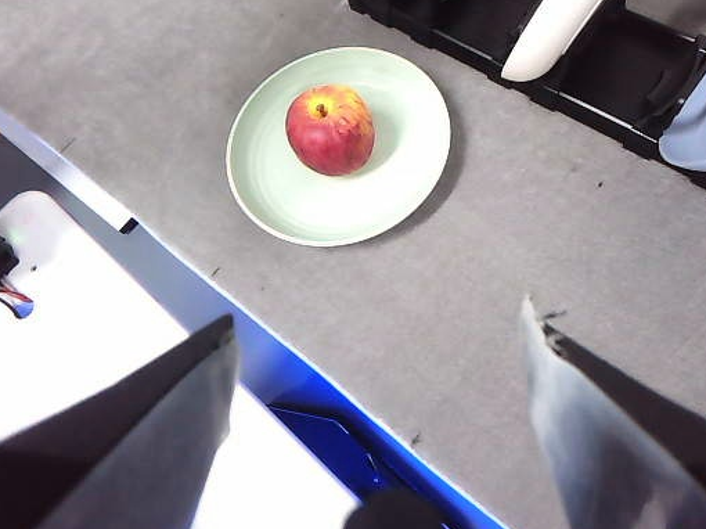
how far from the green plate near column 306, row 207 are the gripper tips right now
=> 41.2 centimeters
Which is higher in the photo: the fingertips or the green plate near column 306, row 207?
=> The green plate near column 306, row 207
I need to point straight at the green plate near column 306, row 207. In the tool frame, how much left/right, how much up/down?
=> 6.5 centimeters to the left; 11.9 centimeters down
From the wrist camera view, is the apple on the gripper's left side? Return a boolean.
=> True
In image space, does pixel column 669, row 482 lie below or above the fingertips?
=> Below
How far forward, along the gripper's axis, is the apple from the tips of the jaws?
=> 36.6 centimeters
